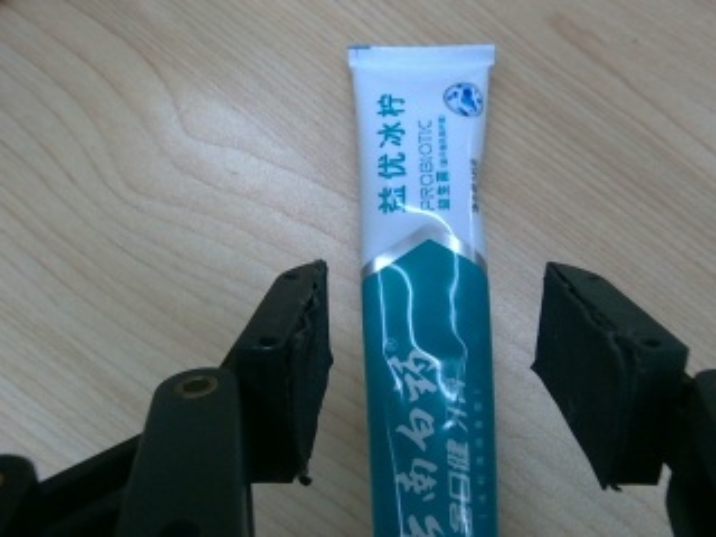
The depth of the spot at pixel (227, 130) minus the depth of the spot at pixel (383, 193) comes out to 0.024 metres.
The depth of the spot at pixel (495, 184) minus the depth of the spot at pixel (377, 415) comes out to 0.027 metres.
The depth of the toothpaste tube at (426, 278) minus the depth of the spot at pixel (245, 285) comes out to -0.023 metres.
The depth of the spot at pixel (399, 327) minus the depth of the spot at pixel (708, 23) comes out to -0.031 metres.
